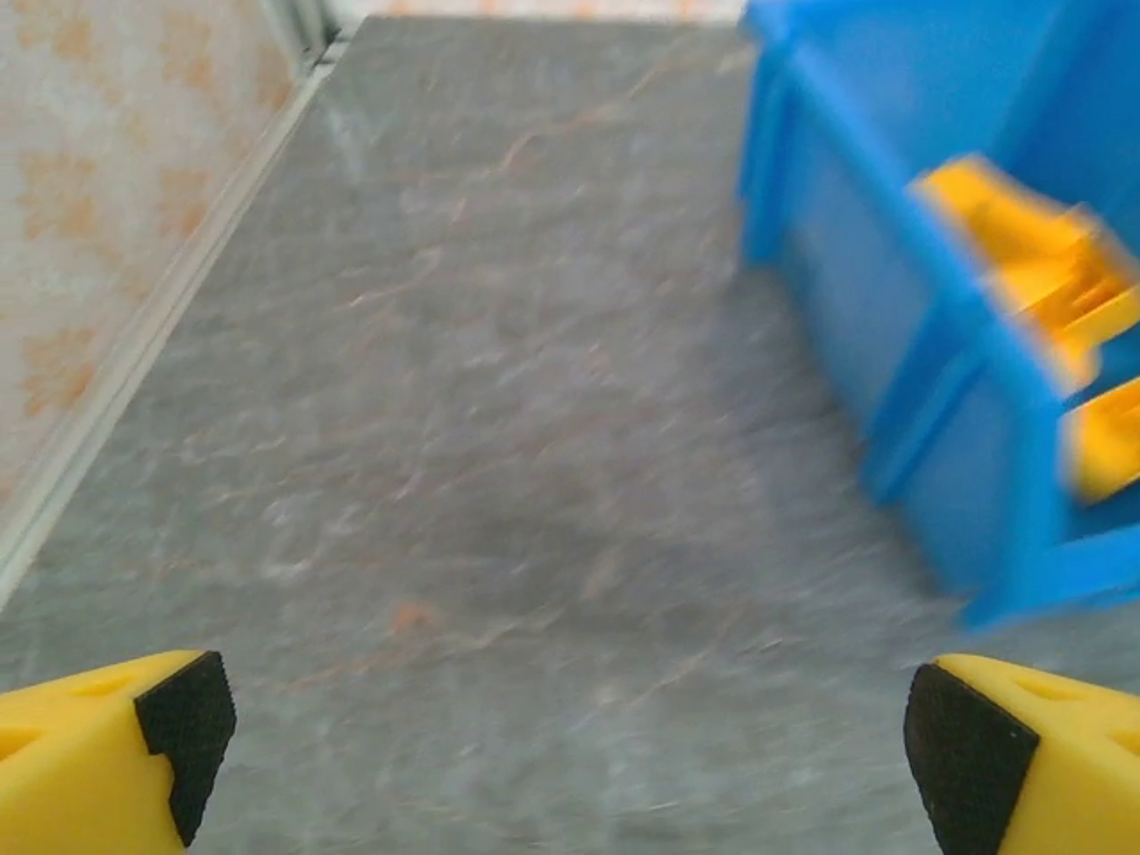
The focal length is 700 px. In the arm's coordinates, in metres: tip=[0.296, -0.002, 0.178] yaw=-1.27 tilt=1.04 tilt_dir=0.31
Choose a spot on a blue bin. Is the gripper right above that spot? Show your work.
Blue bin: at (873, 89)
Where the gripper would land: (588, 810)
Gap right in the image ~ 0.133 m
Gap up in the image ~ 0.269 m
Image right, in the arm's axes = (cos(yaw), sin(yaw)) = (cos(-1.27), sin(-1.27)) = (0.296, -0.955)
Image up, in the arm's axes = (-sin(yaw), cos(yaw)) = (0.955, 0.296)
Move = gap right * image right + gap up * image up = 0.133 * (0.296, -0.955) + 0.269 * (0.955, 0.296) = (0.296, -0.047) m
New position = tip + move = (0.296, -0.002) + (0.296, -0.047) = (0.592, -0.049) m
Length of the move = sqrt(0.296**2 + (-0.047)**2) = 0.300 m
Lined up (within 0.02 m)? 0.300 >= 0.02, so no
